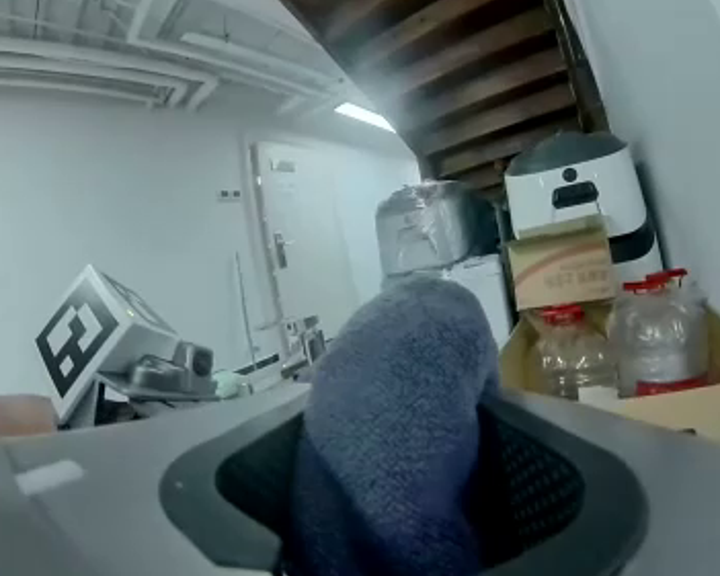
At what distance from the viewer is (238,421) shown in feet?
0.275

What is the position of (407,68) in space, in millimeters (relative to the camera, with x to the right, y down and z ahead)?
(259, -1328, 1582)

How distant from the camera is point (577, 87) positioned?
50.55 inches

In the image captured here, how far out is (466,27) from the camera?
4.082 ft

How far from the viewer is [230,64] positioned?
1.757m

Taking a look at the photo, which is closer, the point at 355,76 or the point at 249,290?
the point at 355,76

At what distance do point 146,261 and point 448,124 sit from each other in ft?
7.617

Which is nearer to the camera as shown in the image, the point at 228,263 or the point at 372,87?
the point at 372,87

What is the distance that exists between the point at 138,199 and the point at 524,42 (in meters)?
2.639

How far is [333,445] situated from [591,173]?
1.170 metres

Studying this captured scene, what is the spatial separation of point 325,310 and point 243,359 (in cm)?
91.9

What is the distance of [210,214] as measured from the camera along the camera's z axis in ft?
7.601

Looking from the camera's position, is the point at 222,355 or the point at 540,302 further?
the point at 222,355

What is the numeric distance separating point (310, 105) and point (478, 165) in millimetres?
1723

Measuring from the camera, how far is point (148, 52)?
1.503 m

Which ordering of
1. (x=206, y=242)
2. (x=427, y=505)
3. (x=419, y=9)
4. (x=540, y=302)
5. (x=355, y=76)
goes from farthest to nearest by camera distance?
(x=206, y=242), (x=355, y=76), (x=419, y=9), (x=540, y=302), (x=427, y=505)

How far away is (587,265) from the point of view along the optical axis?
748 millimetres

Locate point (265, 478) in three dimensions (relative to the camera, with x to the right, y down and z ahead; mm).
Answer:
(-27, 53, 81)

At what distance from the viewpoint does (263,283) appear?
262.4 centimetres

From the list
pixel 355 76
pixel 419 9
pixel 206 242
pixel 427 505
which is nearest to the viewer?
pixel 427 505

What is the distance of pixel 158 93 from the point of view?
1896 mm

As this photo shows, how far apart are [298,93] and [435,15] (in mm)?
1526

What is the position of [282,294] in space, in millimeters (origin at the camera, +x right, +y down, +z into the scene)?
(-677, 60, 2727)
